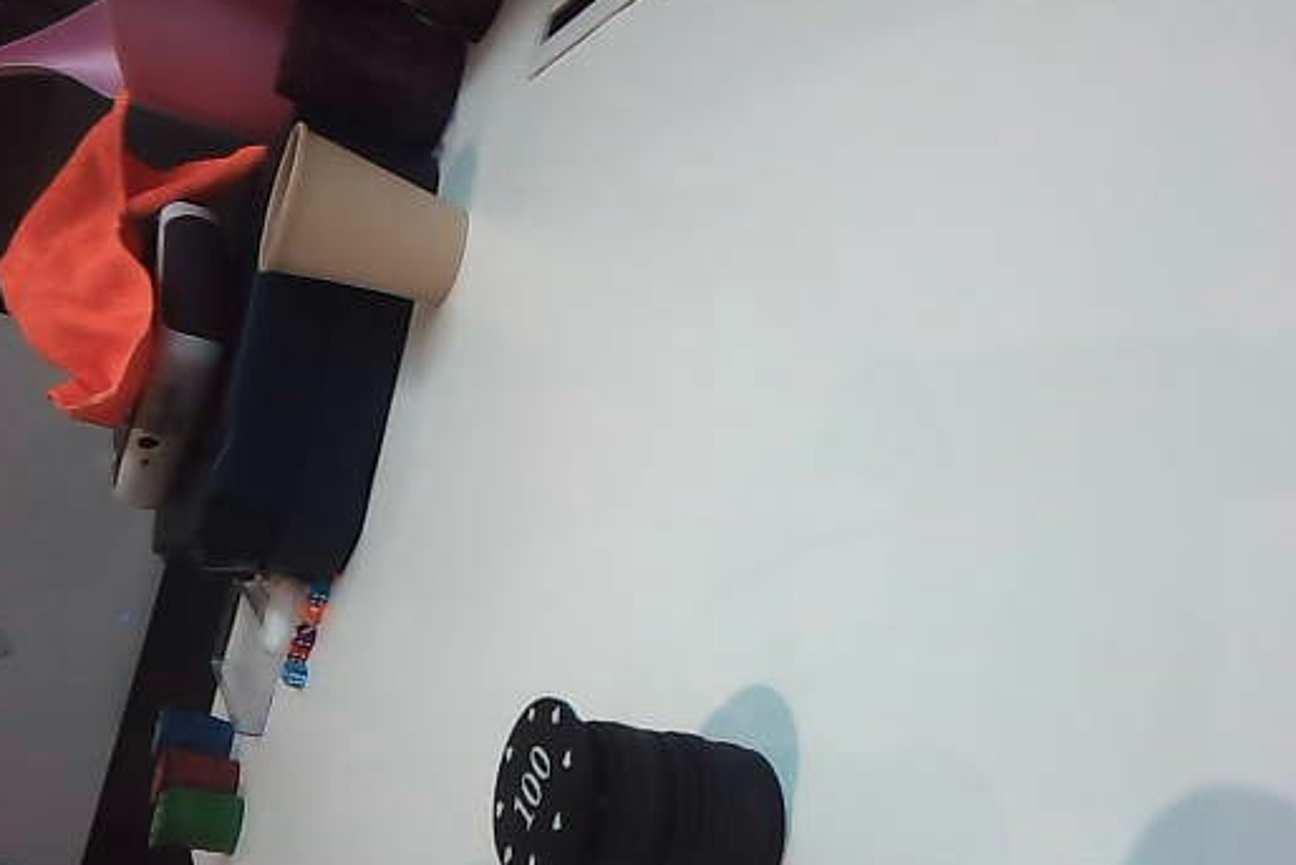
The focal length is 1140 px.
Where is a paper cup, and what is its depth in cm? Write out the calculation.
Pixel: (359, 220)
Edges: (274, 196), (464, 244)
Size in pixels = sqrt((464 - 274)^2 + (244 - 196)^2) = 196 px
Physical size: about 9.7 cm
Depth = focal length * physical size / size in pixels = 1140 * 9.7 / 196 = 56.4 cm
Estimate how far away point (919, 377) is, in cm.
24.2
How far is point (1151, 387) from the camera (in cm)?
18.9
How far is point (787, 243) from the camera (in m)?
0.304
